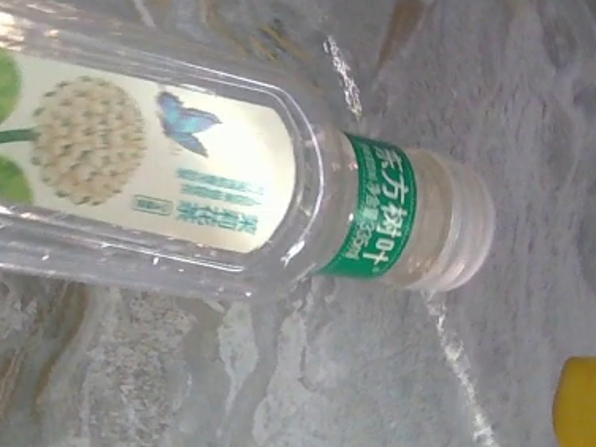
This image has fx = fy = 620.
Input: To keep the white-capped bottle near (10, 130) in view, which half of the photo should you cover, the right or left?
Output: right
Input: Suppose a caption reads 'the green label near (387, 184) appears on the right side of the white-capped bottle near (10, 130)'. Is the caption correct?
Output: yes
